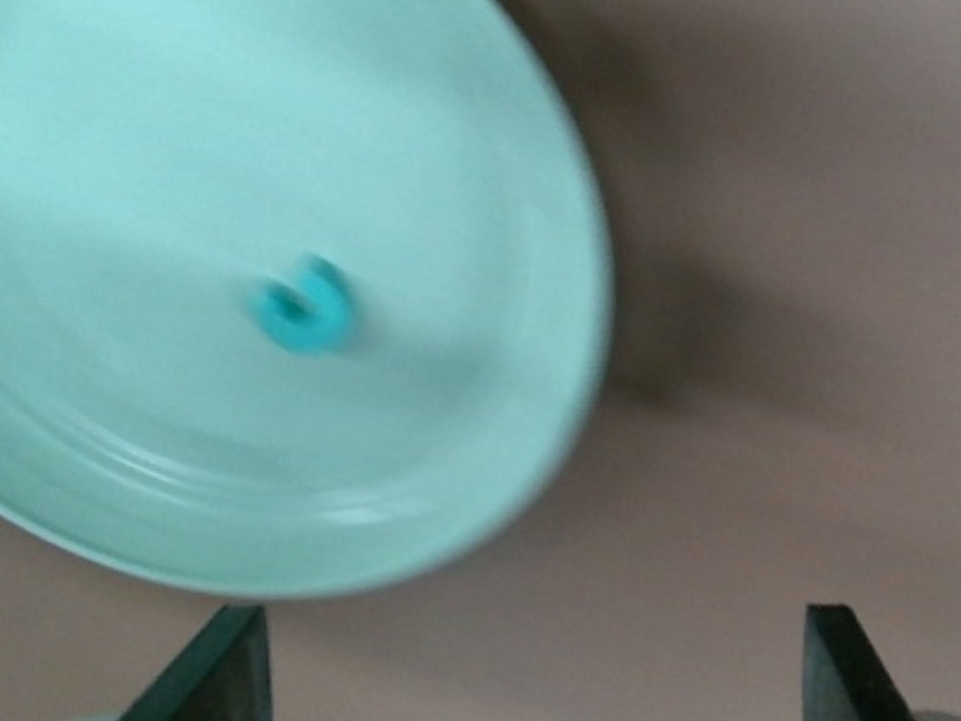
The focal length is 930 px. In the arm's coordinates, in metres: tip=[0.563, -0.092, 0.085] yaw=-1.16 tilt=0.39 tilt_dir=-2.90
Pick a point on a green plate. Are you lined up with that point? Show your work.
Green plate: pixel (222, 255)
Where the gripper would land: (572, 410)
Offset right in the picture: about -0.091 m
Offset up in the picture: about 0.028 m
Picture right, in the arm's axes = (cos(yaw), sin(yaw)) = (cos(-1.16), sin(-1.16)) = (0.399, -0.917)
Picture up, in the arm's axes = (-sin(yaw), cos(yaw)) = (0.917, 0.399)
Move = offset right * picture right + offset up * picture up = -0.091 * (0.399, -0.917) + 0.028 * (0.917, 0.399) = (-0.011, 0.095) m
Target = tip + move = (0.563, -0.092) + (-0.011, 0.095) = (0.552, 0.003) m
Length of the move = sqrt((-0.011)^2 + 0.095^2) = 0.096 m
Lined up (within 0.02 m)? 0.096 >= 0.02, so no
